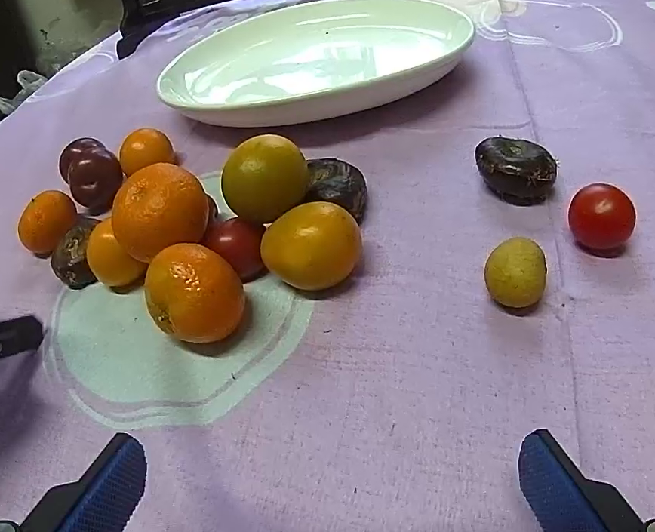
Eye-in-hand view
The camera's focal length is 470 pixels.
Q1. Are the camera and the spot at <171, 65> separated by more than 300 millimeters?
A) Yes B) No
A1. A

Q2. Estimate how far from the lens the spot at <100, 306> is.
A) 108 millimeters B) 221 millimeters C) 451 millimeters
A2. B

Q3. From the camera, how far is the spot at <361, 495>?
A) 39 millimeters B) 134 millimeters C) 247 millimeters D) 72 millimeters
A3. B

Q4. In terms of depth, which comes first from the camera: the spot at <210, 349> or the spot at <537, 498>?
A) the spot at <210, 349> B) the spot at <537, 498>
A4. B

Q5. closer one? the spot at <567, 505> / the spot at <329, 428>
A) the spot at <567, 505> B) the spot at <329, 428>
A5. A

